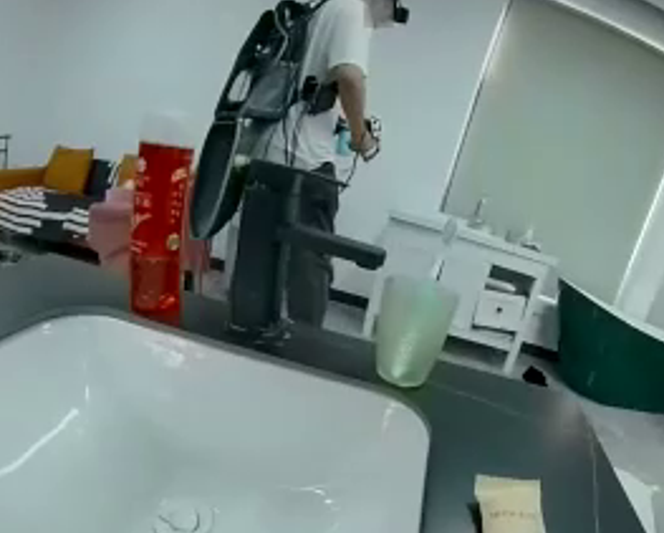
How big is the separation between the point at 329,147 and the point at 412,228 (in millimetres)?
840

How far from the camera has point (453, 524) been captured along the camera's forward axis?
20.7 centimetres

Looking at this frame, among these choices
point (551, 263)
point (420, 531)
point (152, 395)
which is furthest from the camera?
point (551, 263)

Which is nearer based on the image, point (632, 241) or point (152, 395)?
point (152, 395)

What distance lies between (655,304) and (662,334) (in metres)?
0.498

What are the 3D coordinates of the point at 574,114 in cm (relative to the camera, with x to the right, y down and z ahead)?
(160.4, -119.9, 237.7)

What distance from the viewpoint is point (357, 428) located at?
315 millimetres

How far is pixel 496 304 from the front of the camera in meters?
2.120

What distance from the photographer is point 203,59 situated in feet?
9.850

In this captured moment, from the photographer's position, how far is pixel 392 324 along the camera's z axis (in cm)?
37.6

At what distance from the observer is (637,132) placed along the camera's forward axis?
2.242 meters

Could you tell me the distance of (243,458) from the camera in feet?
0.893

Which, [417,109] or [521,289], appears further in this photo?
[417,109]

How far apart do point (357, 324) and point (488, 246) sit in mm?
1045

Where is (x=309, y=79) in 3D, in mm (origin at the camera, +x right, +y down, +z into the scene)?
(-109, -649, 1405)

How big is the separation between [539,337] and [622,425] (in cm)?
96.1

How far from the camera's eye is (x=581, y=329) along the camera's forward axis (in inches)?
76.47

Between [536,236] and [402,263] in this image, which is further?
[536,236]

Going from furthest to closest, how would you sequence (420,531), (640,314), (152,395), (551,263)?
(640,314) → (551,263) → (152,395) → (420,531)

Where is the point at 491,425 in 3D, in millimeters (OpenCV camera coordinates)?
(142, 150, 317)

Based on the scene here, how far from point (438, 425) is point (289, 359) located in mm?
172

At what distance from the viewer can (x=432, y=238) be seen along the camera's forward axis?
2176mm

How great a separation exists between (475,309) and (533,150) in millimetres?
1301
